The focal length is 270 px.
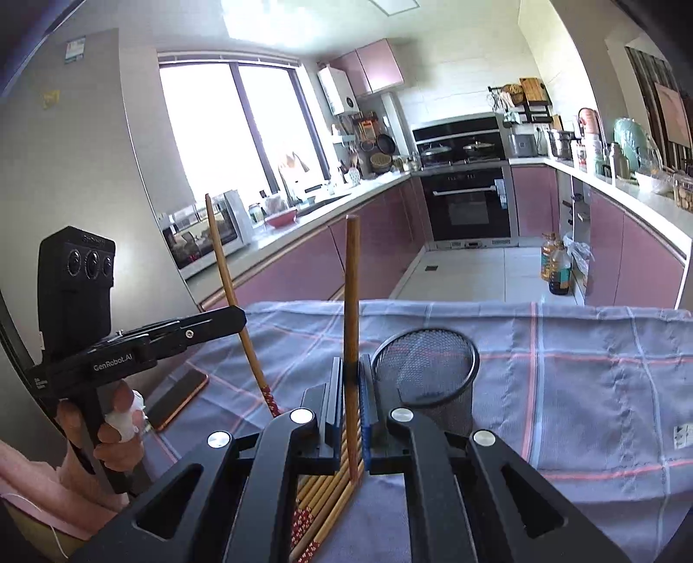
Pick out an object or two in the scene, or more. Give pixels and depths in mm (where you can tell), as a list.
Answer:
- black mesh cup [426, 373]
- phone [177, 400]: 377 mm

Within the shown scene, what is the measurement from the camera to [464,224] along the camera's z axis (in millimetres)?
2161

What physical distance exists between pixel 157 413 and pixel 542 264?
206.4 cm

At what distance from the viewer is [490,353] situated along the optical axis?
0.29m

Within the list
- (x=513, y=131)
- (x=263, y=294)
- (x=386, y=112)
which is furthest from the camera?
(x=386, y=112)

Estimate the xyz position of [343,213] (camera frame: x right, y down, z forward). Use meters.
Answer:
(-0.021, -0.445, 1.324)

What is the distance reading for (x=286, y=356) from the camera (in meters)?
0.42

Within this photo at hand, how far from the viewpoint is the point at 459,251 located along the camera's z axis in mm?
2251

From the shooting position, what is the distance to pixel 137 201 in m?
0.45

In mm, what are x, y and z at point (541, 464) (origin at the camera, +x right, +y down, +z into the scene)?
(167, 143, 150)

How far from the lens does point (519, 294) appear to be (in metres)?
1.47

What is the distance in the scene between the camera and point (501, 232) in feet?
6.59

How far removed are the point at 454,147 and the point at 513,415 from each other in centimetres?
250.9

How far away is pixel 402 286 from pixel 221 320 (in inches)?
74.66

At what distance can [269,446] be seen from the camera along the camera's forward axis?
0.06 metres

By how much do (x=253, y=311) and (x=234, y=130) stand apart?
5.075ft

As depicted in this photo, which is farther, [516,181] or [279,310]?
[516,181]

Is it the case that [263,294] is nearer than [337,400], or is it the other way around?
[337,400]
